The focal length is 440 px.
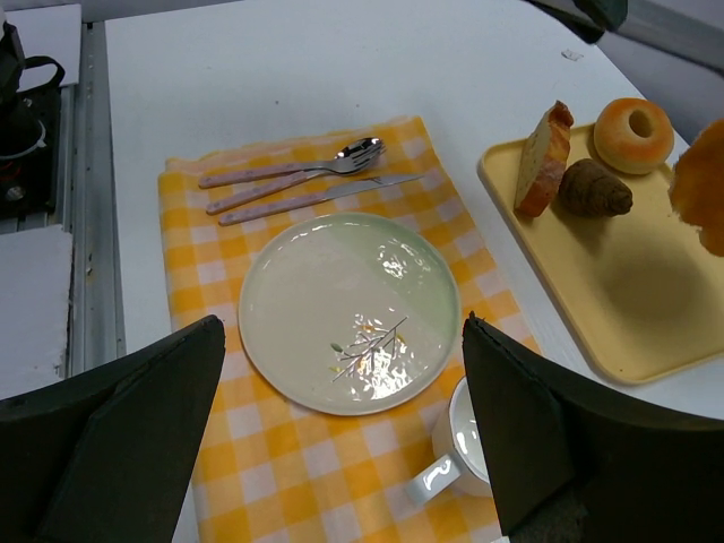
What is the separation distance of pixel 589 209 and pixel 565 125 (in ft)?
0.306

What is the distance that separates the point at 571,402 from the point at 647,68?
0.714m

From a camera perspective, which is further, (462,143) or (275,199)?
(462,143)

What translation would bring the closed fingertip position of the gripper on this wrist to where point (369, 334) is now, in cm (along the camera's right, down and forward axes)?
(1.3, 3.5, 26.3)

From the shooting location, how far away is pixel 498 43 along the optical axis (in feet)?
2.152

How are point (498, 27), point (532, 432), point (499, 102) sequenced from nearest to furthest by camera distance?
point (532, 432) < point (499, 102) < point (498, 27)

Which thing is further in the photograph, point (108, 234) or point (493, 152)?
point (493, 152)

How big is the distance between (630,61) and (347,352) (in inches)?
23.43

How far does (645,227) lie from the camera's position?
19.34 inches

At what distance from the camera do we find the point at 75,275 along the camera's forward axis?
44.3 centimetres

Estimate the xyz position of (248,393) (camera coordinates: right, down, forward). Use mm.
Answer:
(-99, 99, 383)

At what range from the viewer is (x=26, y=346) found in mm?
400

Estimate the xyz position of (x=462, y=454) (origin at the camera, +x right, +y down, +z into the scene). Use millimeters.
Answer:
(60, 106, 265)

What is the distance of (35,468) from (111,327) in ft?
1.321

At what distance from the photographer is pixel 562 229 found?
19.16 inches

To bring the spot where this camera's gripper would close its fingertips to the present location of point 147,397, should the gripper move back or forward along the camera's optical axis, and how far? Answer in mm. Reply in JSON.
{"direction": "back", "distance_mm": 54}

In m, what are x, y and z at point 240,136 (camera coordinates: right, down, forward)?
(-0.150, -0.175, 0.543)

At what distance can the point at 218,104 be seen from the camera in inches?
22.47

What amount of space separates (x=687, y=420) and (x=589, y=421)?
0.015m

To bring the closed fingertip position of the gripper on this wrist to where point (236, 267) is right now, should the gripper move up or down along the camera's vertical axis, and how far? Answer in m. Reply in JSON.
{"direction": "up", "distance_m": 0.027}

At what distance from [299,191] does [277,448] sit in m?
0.273

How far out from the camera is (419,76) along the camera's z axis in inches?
24.09

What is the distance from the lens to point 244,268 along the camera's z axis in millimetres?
443

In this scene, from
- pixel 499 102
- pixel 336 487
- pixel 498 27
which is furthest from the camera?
pixel 498 27

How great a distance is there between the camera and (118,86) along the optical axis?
0.585 metres

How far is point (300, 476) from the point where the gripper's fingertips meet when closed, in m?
0.249

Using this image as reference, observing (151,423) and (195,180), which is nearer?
(151,423)
